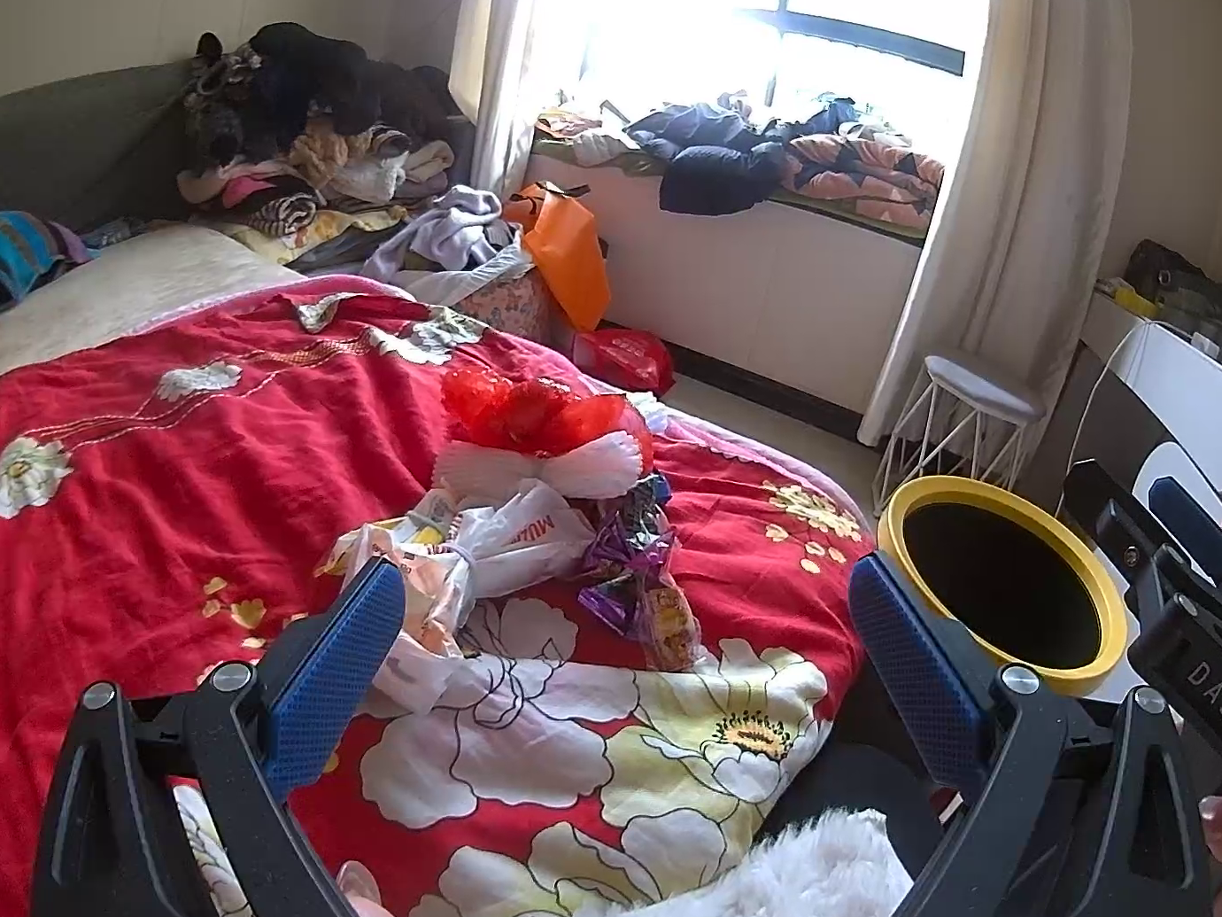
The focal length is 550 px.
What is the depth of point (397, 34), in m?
1.947
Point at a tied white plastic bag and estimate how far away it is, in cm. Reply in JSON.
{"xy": [533, 539], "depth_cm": 30.2}
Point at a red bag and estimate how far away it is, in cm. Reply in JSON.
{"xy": [631, 359], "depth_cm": 164.9}
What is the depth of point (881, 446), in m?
1.541
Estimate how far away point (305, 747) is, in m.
0.062
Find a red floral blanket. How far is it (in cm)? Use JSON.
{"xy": [519, 803], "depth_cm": 19.2}
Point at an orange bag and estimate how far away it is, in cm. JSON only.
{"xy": [558, 227], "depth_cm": 153.3}
